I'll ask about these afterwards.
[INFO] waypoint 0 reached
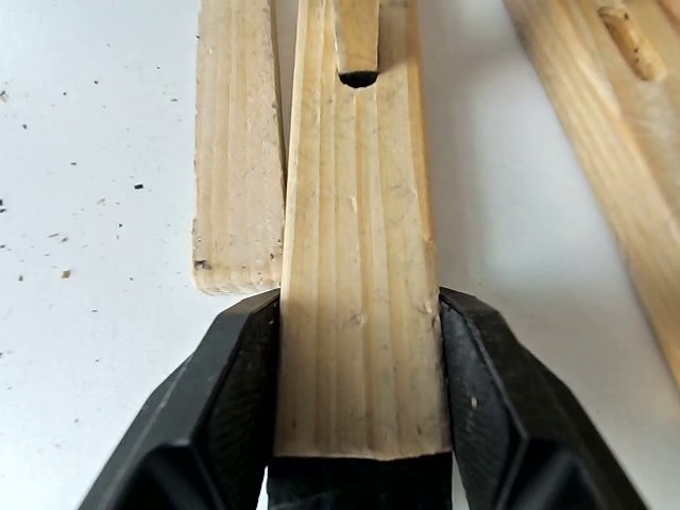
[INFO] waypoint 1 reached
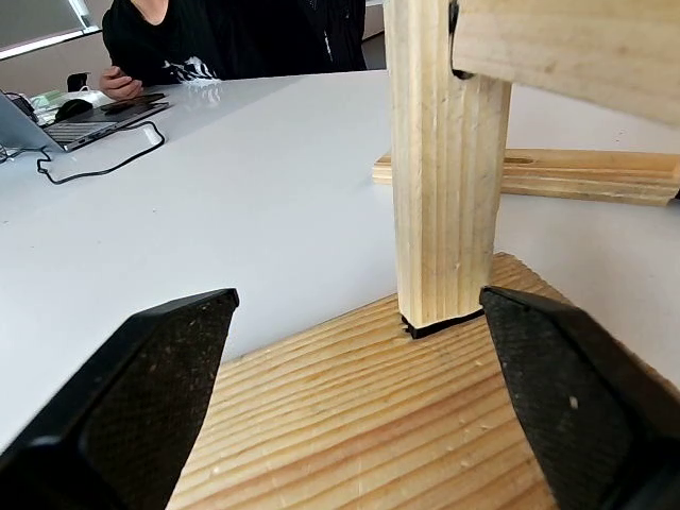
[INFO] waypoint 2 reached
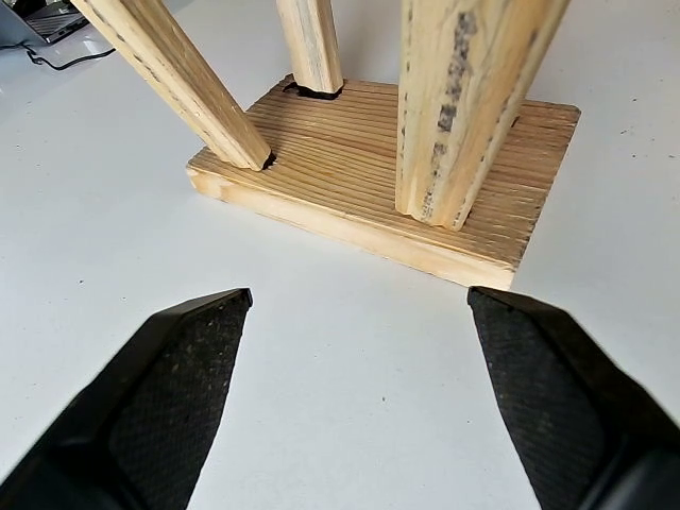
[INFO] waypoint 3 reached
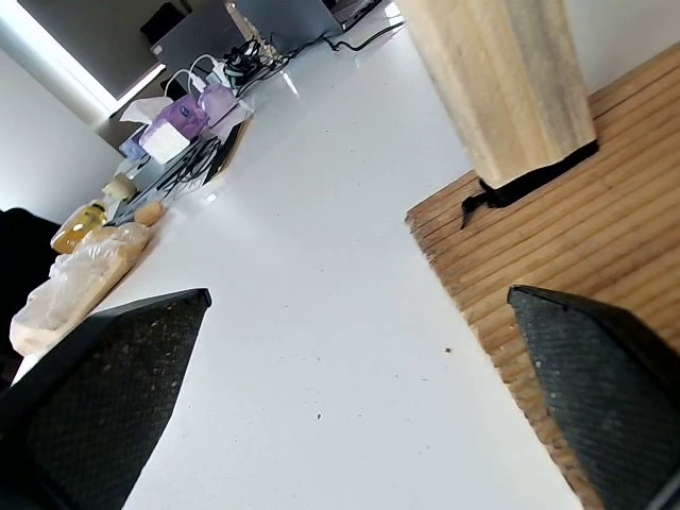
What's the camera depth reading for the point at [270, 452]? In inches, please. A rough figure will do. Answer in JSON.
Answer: {"value_in": 5}
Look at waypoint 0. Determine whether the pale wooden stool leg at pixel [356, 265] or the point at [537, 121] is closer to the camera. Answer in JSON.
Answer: {"value": "pale wooden stool leg at pixel [356, 265]"}
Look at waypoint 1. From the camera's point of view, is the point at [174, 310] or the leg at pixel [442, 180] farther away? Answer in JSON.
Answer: {"value": "leg at pixel [442, 180]"}
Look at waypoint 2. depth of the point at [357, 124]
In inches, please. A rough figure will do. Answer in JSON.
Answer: {"value_in": 9}
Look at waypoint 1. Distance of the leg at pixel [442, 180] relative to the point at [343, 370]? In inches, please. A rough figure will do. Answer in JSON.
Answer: {"value_in": 3}
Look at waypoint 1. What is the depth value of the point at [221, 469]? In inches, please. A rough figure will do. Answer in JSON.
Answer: {"value_in": 5}
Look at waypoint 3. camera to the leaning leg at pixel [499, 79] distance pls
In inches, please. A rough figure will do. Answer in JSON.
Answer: {"value_in": 5}
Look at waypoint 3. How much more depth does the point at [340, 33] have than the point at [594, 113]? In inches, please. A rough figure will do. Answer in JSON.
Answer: {"value_in": 19}
